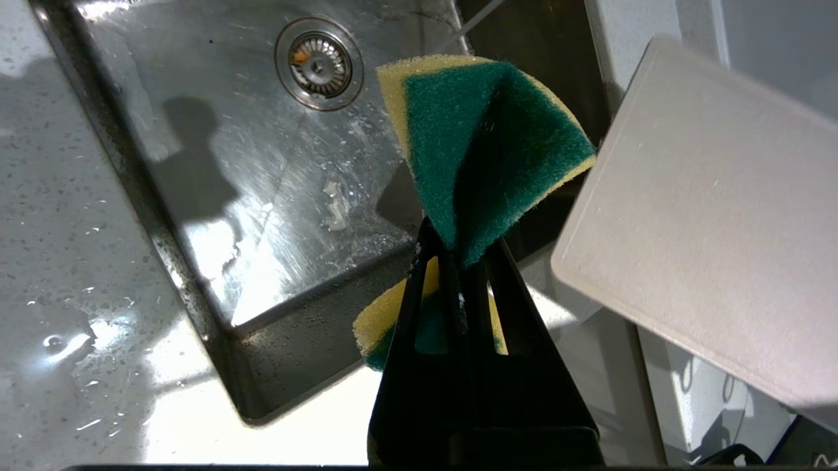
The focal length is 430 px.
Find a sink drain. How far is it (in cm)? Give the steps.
Location: (315, 56)
Endpoints: (275, 64), (362, 64)
Span in pixels = 362 - 275 = 87 px
Actual span ≈ 11.3 cm
Distance = focal length × actual span / span in pixels = 430 × 11.3 / 87 = 55.9 cm
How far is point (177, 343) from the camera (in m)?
0.280
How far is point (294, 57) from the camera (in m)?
0.530
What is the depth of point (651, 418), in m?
0.659
